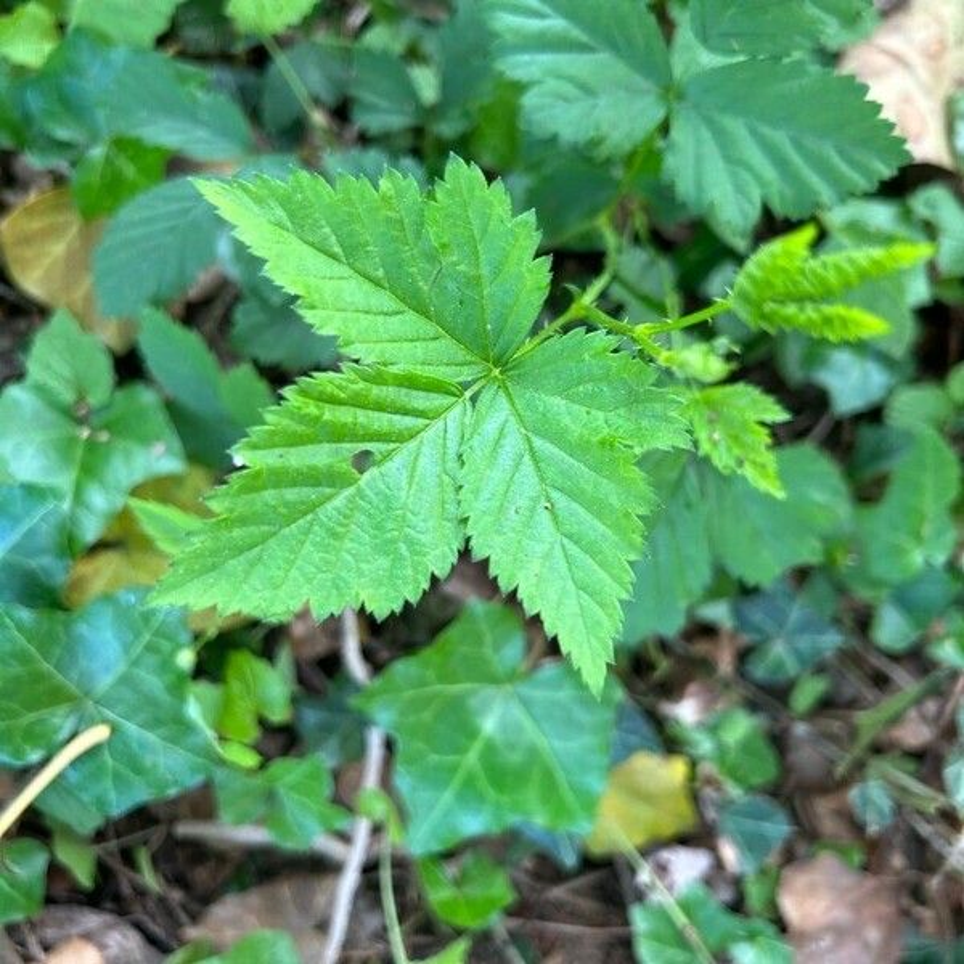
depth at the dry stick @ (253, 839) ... 36.8 cm
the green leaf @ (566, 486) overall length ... 6.0 cm
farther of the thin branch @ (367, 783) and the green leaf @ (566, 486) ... The thin branch
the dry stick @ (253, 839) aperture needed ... 0.6 cm
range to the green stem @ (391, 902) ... 36.3 cm
